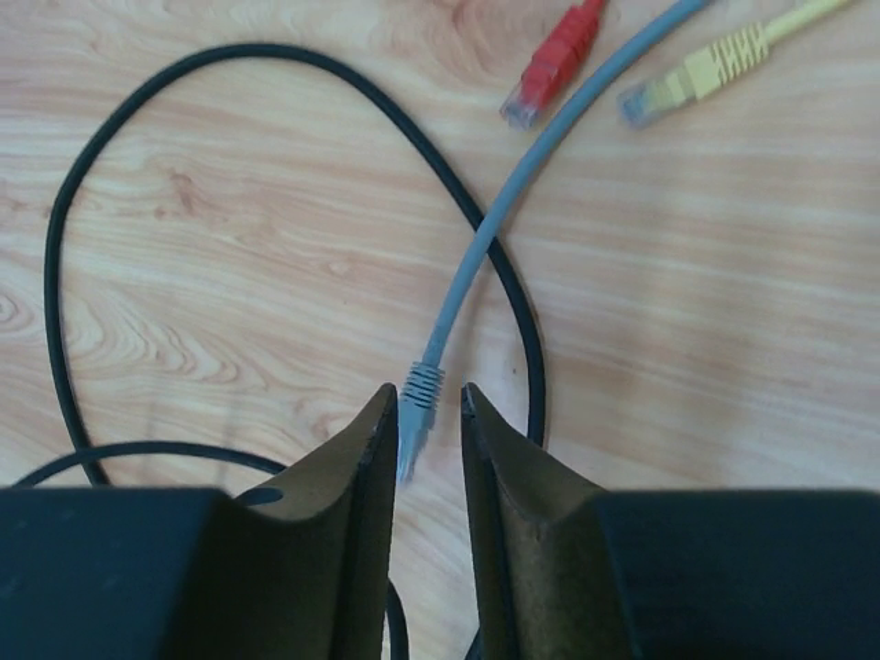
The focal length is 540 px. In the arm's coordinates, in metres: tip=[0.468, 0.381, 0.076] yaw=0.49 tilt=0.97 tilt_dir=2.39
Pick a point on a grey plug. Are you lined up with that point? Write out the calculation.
Grey plug: at (413, 428)
Where the gripper would land, going straight down: (494, 385)
Gap right in the image ≈ -0.028 m
Gap up in the image ≈ -0.016 m
Image right, in the arm's axes = (cos(yaw), sin(yaw)) = (cos(0.49), sin(0.49)) = (0.882, 0.471)
Image up, in the arm's axes = (-sin(yaw), cos(yaw)) = (-0.471, 0.882)
Move = gap right * image right + gap up * image up = -0.028 * (0.882, 0.471) + (-0.016) * (-0.471, 0.882) = (-0.017, -0.027) m
Goal = tip + move = (0.468, 0.381) + (-0.017, -0.027) = (0.451, 0.354) m
Distance to move = sqrt((-0.017)^2 + (-0.027)^2) = 0.032 m
Lined up (within 0.02 m)? 0.032 >= 0.02, so no
